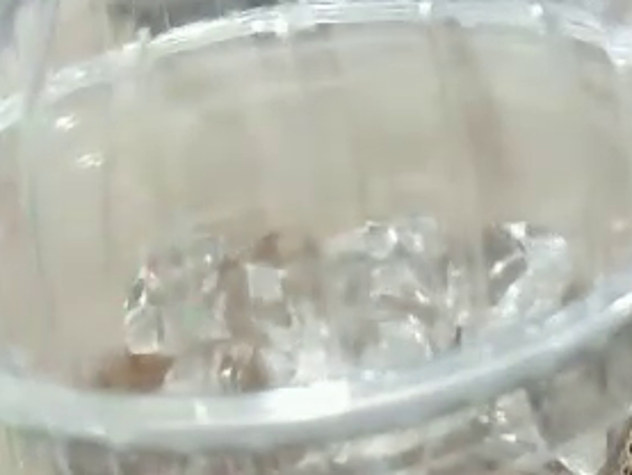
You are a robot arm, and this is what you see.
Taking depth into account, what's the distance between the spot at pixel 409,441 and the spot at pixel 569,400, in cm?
1.7 centimetres
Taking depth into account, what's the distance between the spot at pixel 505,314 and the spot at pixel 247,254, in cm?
2.7 centimetres
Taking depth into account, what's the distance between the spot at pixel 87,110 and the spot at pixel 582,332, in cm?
5.7 centimetres
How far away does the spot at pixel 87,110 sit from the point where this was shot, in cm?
8.8 centimetres
